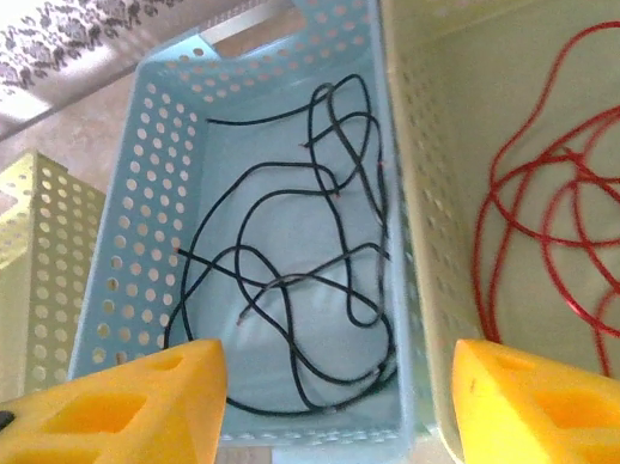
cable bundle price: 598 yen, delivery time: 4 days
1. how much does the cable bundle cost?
the cable bundle costs 598 yen.
2. Question for the scene: gripper goes 30 cm ahead in its facing direction — is the blue basket near (133, 252) still beyond it?
no
3. Can you tell how far the adjacent yellow basket near (432, 133) is from the camera?
Looks like 28.1 cm.
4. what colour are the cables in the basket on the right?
the cables on the right are red.
5. How far does the adjacent yellow basket near (432, 133) sit to either side of the jaws?
5.7 cm right or so.
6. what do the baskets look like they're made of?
they look like they're made of plastic.
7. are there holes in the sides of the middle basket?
yes, its sides are dotted with small holes.
